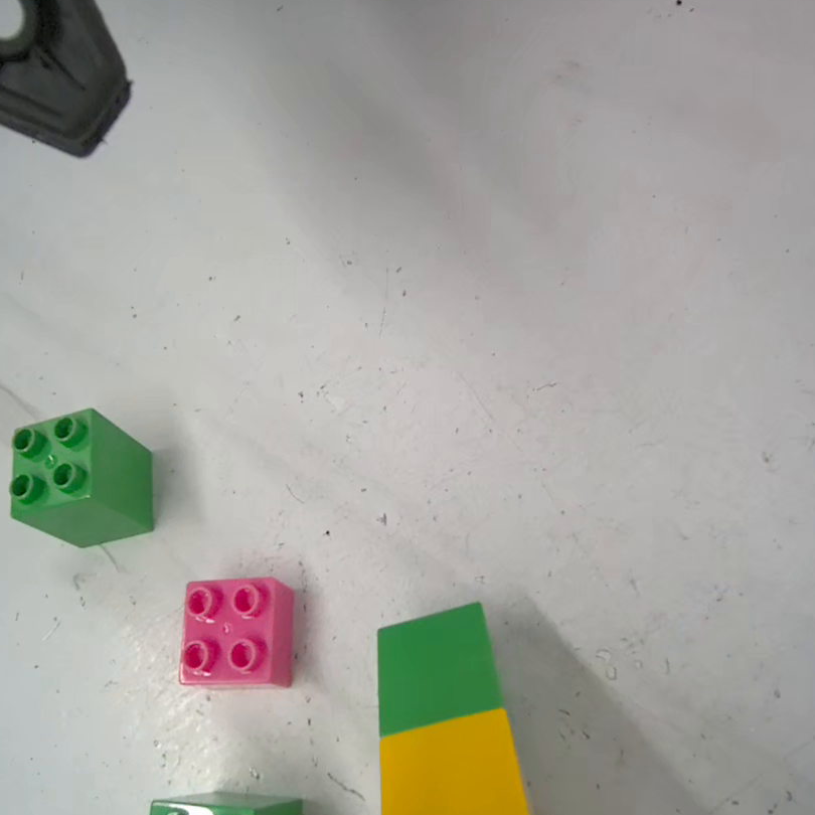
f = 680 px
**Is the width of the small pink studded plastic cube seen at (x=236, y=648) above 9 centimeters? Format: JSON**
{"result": false}

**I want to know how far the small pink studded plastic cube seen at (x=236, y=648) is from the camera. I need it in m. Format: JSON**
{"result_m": 0.211}

